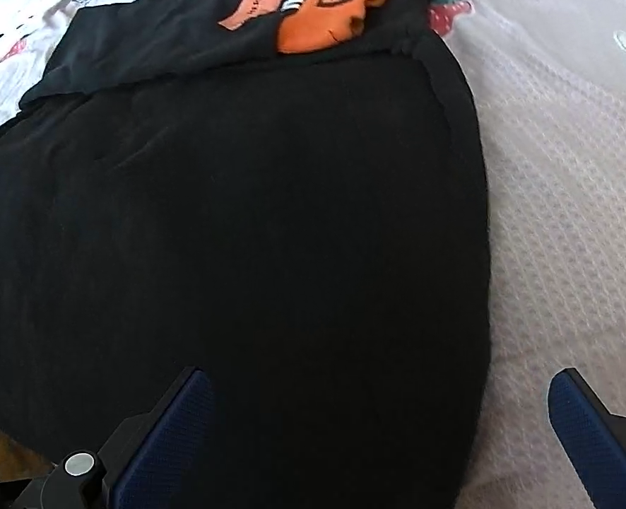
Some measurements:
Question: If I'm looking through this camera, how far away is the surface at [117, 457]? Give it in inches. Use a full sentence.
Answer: The camera sees the surface at [117, 457] at a depth of 3.0 inches.

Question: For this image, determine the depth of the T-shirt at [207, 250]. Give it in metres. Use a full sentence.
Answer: From the viewpoint of this photo, the T-shirt at [207, 250] is 0.176 metres away.

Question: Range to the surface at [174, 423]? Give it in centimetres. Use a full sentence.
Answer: From where the picture was taken, the surface at [174, 423] is about 9.3 centimetres away.

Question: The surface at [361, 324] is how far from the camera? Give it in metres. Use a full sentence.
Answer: From the viewpoint of this photo, the surface at [361, 324] is 0.143 metres away.

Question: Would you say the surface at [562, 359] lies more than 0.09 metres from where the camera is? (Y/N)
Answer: Y

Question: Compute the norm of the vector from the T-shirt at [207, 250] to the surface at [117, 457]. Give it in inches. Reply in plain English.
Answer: Straight-line distance, the T-shirt at [207, 250] to the surface at [117, 457]: 4.3 inches.

